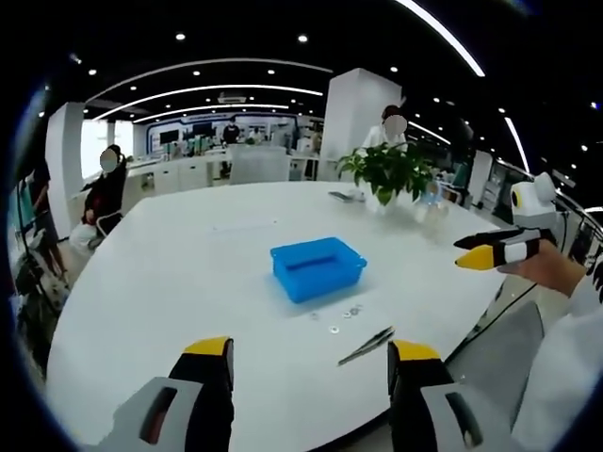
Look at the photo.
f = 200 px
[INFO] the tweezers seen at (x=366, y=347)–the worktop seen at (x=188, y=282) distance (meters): 0.368
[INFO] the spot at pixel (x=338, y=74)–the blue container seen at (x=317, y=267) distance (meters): 4.178
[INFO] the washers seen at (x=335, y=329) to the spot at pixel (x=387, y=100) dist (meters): 3.746
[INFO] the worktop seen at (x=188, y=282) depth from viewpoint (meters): 0.358
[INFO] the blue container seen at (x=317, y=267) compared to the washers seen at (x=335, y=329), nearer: washers
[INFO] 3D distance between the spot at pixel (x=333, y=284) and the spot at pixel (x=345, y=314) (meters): 0.063
